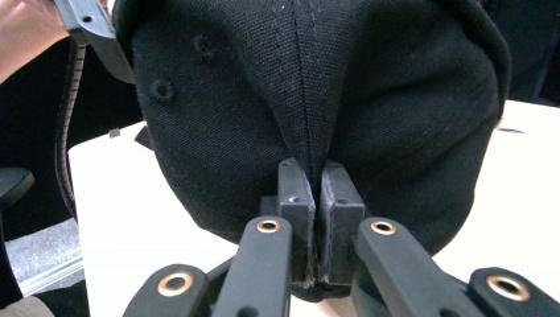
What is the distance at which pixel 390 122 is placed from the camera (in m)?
0.102

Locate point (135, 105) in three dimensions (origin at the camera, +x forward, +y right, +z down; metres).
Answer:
(1.108, -0.558, -0.206)

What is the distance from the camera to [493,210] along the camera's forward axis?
0.259 m

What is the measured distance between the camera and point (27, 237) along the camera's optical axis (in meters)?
1.355

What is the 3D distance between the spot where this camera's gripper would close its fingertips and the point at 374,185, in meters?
0.032

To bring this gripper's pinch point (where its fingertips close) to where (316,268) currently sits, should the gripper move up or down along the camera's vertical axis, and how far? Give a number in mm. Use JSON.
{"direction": "down", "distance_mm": 27}

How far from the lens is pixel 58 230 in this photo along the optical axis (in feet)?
4.482

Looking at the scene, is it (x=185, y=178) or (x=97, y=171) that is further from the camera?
(x=97, y=171)

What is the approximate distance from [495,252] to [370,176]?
0.185m

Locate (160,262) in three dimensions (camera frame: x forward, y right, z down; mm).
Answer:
(276, -115, 100)

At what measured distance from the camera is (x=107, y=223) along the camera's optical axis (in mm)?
341

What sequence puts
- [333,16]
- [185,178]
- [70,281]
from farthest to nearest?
[70,281] > [185,178] > [333,16]

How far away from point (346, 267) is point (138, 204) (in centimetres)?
34.9

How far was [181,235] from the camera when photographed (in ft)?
0.989

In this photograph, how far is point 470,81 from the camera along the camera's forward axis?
10.2 cm

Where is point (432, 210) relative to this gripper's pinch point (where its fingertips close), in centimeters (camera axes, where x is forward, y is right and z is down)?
(1.8, 6.1, 1.7)

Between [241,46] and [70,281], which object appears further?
[70,281]

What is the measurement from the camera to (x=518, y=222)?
0.244 m

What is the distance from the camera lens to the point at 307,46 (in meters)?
0.081

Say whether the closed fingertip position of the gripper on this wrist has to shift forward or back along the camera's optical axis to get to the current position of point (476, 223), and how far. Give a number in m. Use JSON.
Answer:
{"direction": "forward", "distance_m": 0.138}

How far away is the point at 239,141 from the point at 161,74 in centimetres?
3.3

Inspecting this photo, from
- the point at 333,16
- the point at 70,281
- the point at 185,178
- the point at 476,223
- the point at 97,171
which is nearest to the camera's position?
the point at 333,16

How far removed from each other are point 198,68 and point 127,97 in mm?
1151

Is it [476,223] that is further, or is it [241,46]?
[476,223]

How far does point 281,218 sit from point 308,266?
0.067 ft

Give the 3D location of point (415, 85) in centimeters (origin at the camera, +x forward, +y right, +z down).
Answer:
(10.0, 4.7, -2.5)

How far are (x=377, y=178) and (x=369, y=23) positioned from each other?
6.0 centimetres
